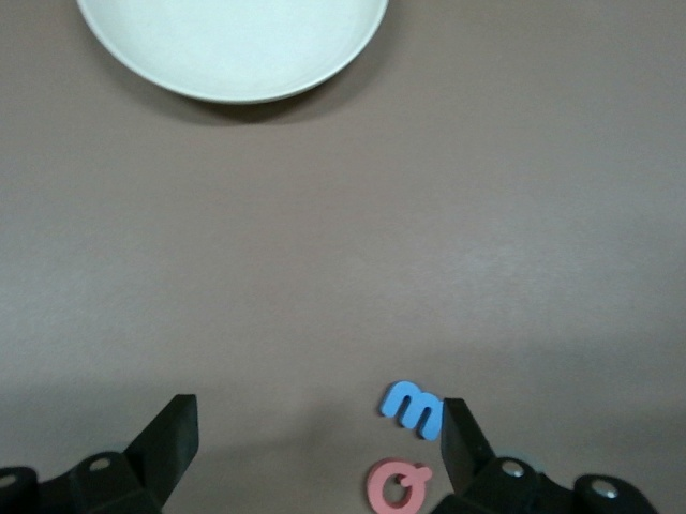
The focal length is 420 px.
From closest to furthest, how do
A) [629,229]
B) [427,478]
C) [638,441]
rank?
1. [427,478]
2. [638,441]
3. [629,229]

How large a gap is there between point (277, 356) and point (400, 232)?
10.9 cm

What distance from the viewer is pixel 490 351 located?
0.852 ft

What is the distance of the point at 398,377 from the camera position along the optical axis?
0.826ft

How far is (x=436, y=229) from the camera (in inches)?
10.64

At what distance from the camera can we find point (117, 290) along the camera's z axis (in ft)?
0.804

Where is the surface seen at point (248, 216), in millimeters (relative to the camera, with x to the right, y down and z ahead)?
(-61, -28, 260)

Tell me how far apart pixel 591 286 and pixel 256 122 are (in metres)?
0.246

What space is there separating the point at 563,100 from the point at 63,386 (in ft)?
1.220

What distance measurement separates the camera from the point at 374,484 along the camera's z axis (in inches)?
9.18

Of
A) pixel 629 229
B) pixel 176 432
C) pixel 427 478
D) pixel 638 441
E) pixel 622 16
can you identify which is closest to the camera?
pixel 176 432

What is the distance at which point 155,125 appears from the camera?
26.4cm

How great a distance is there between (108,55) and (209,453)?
0.848 ft

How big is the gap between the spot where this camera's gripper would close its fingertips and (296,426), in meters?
0.086

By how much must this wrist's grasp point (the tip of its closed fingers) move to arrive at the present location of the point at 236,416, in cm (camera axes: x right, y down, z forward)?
(-5.3, 2.7, 7.5)

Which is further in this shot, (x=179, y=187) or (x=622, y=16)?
(x=622, y=16)

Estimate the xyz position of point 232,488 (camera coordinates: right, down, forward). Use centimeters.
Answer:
(-6.4, 12.8, 23.2)

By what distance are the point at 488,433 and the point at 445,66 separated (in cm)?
24.6

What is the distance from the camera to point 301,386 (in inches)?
9.67

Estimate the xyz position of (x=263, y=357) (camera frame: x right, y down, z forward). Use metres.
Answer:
(-0.049, 0.057, 0.247)

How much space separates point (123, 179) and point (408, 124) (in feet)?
0.614

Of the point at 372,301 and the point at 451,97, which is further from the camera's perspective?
the point at 451,97

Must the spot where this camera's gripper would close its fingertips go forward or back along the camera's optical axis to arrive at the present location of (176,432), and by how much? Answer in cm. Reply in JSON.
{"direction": "back", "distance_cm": 3.2}

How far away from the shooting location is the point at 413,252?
0.874ft

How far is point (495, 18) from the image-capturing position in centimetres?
30.2

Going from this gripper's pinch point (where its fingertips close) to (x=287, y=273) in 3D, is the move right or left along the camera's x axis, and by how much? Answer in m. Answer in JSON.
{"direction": "left", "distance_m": 0.026}

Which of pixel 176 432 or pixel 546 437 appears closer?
pixel 176 432
